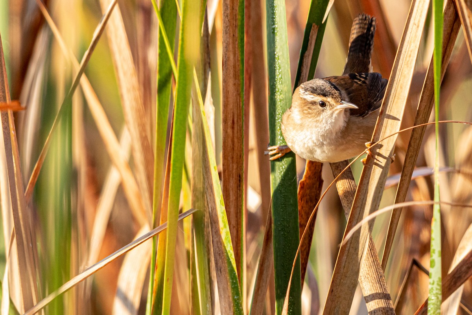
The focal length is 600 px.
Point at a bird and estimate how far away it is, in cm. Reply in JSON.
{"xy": [336, 106], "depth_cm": 30.8}
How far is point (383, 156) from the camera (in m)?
0.234
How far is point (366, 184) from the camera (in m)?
0.233
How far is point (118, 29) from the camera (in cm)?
28.9
